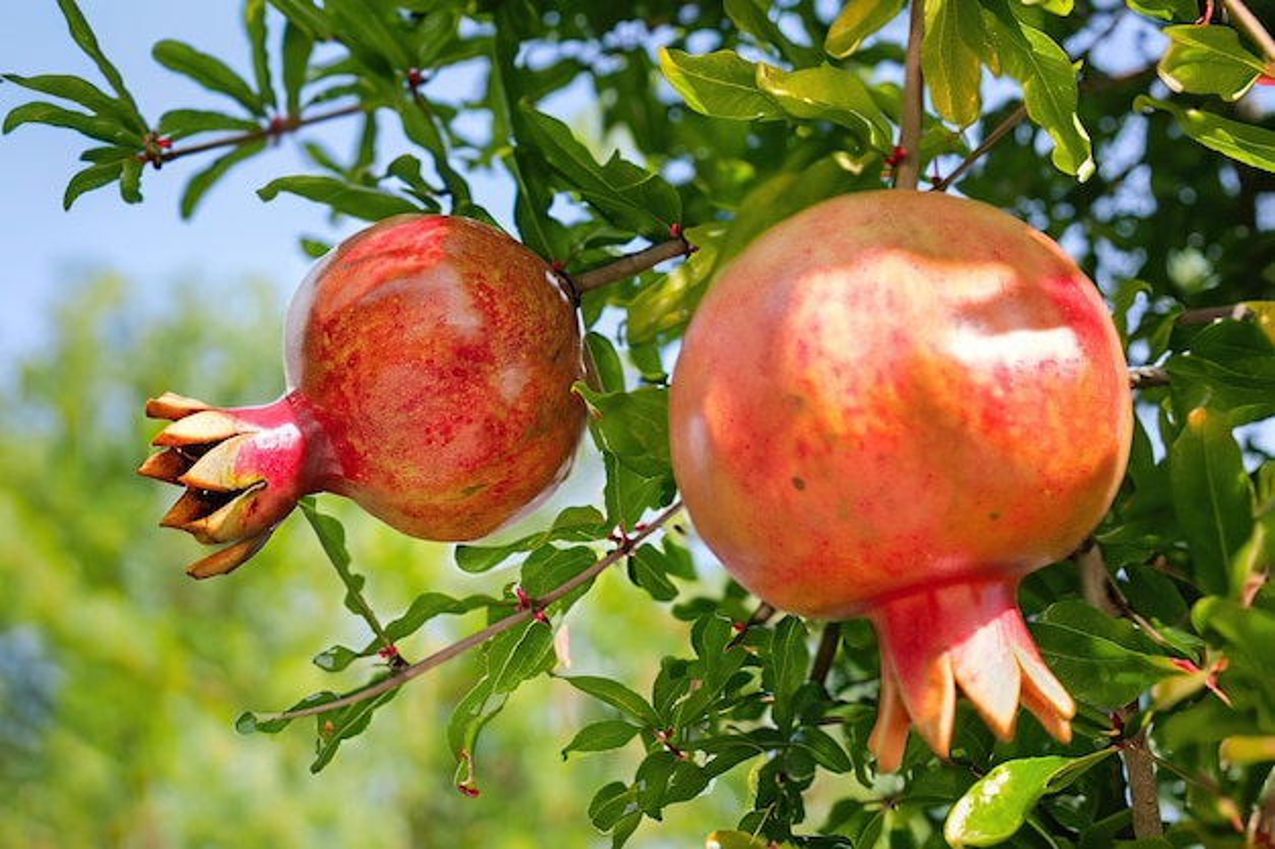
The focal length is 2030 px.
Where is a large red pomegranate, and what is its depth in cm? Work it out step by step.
Position in the image: (907, 440)
Opposite edges: (850, 196), (996, 733)
Size in pixels = √((996 - 850)² + (733 - 196)²) = 556 px
Physical size ≈ 10.1 cm
Distance from the camera = focal length × physical size / size in pixels = 2030 × 10.1 / 556 = 36.9 cm
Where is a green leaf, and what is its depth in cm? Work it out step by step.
Position in the image: (1210, 497)
Opposite edges: (1202, 408), (1221, 593)
Size in pixels = √((1221 - 1202)² + (593 - 408)²) = 186 px
Physical size ≈ 3.5 cm
Distance from the camera = focal length × physical size / size in pixels = 2030 × 3.5 / 186 = 38.2 cm
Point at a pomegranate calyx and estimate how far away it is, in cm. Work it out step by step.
Position in the image: (964, 662)
Opposite edges: (882, 670), (1043, 664)
Size in pixels = √((1043 - 882)² + (670 - 664)²) = 161 px
Physical size ≈ 3.0 cm
Distance from the camera = focal length × physical size / size in pixels = 2030 × 3.0 / 161 = 37.8 cm
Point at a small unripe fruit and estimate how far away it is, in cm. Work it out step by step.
Position in the image: (394, 395)
Opposite edges: (165, 518), (573, 306)
Size in pixels = √((573 - 165)² + (518 - 306)²) = 460 px
Physical size ≈ 10.4 cm
Distance from the camera = focal length × physical size / size in pixels = 2030 × 10.4 / 460 = 45.9 cm
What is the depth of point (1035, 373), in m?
0.36
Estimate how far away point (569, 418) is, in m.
0.48
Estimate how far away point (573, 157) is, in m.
0.51
